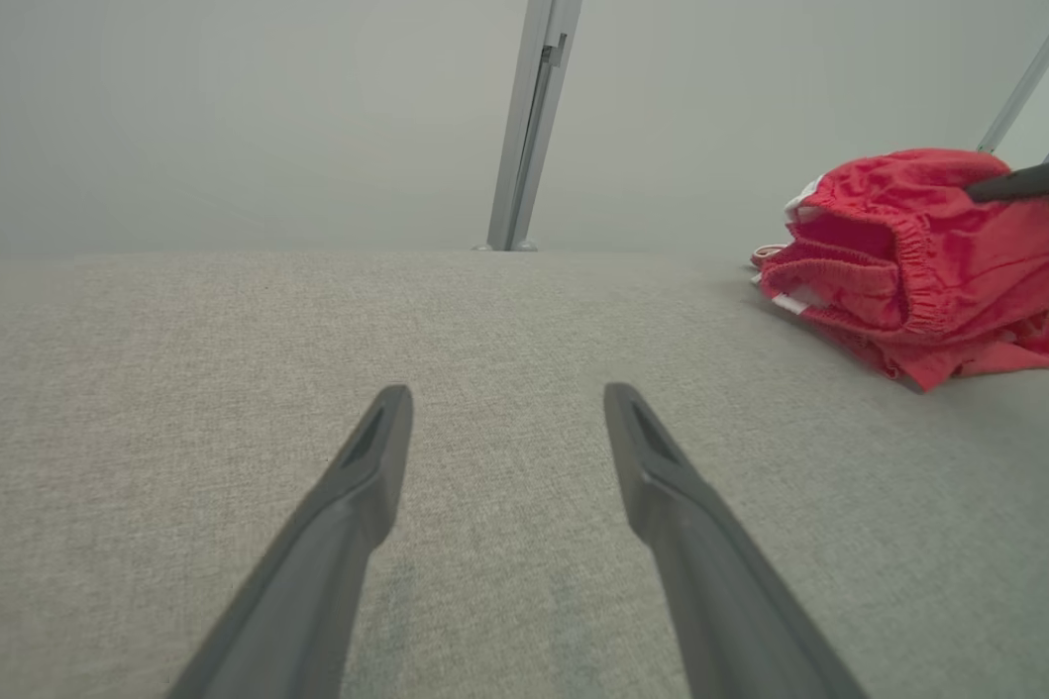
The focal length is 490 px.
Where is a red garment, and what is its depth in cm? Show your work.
Pixel: (929, 276)
Endpoints: (871, 365), (1003, 163)
Apparent size = sqrt((1003 - 871)**2 + (365 - 163)**2) = 241 px
True size ~ 14.3 cm
Distance from the camera = focal length * true size / apparent size = 490 * 14.3 / 241 = 29.1 cm
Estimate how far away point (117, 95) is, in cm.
43.7
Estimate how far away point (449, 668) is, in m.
0.124
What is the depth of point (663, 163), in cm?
73.0
